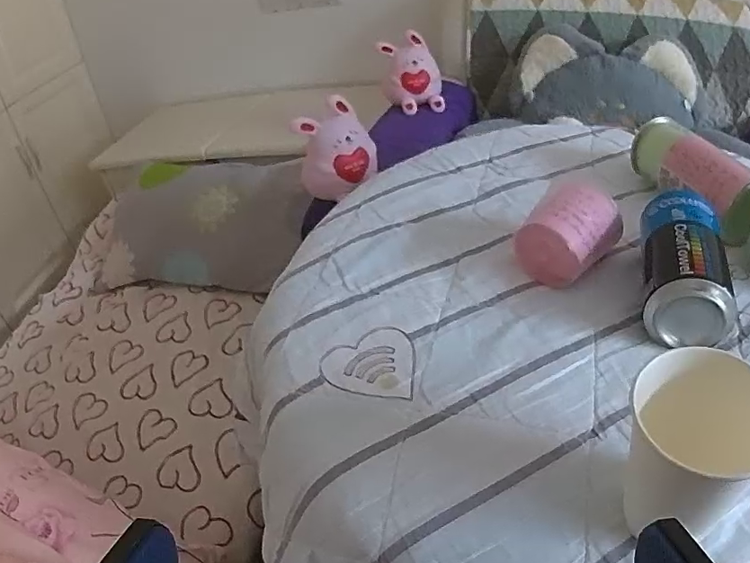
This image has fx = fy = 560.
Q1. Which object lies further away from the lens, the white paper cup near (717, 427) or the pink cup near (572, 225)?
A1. The pink cup.

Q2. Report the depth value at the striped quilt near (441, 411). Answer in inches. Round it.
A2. 13 inches.

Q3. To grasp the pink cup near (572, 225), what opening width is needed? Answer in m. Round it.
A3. 0.06 metres.

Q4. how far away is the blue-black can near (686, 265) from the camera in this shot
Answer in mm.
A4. 312 millimetres.

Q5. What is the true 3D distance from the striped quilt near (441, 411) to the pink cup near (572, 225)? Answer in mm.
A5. 162 millimetres.

